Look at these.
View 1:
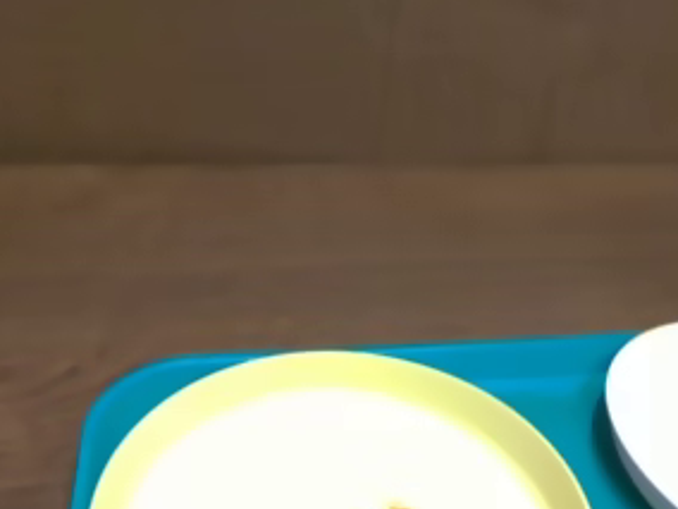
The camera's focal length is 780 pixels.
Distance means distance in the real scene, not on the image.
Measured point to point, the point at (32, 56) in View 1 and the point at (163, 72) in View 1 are 94 millimetres apart.
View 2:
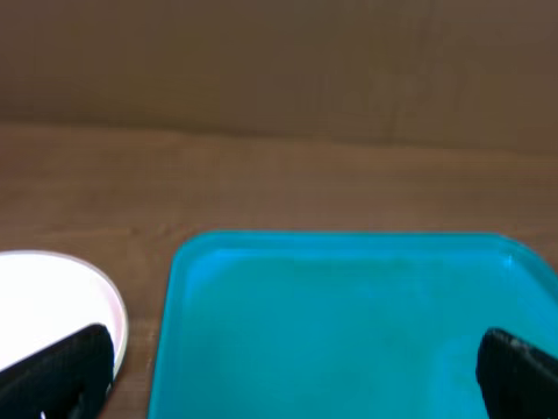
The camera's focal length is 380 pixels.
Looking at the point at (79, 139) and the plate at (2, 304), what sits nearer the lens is the plate at (2, 304).
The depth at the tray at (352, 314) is 350 millimetres.
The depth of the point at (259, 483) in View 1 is 318 millimetres.
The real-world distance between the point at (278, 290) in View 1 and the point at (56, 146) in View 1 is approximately 253 millimetres.
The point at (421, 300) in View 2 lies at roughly 372 millimetres from the camera.
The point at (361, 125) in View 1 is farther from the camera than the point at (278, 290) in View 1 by 164 millimetres.
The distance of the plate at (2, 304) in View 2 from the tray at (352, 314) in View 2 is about 296 millimetres.
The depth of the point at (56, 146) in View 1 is 602 millimetres.
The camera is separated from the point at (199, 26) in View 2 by 539 millimetres.
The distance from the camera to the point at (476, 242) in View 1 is 528 millimetres.
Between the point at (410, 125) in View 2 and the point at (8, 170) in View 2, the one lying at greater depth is the point at (410, 125) in View 2.
